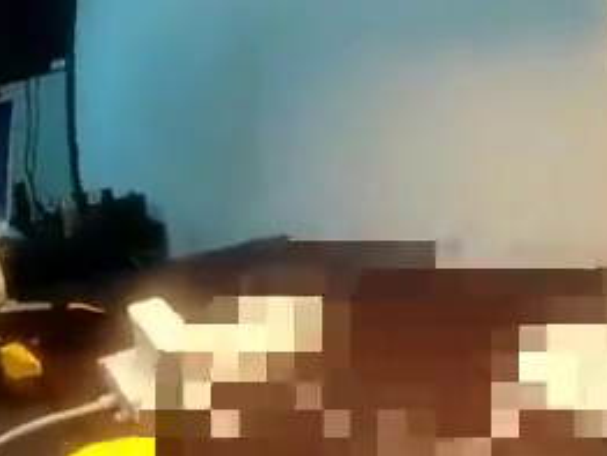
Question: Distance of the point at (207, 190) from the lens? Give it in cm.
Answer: 129 cm

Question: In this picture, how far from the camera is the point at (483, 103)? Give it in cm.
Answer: 64 cm

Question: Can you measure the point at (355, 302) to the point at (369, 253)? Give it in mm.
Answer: 246 mm

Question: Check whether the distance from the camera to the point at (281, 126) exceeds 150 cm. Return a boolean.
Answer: False

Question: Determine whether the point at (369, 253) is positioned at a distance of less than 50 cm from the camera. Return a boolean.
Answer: False

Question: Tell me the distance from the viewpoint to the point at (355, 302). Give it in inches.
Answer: 22 in

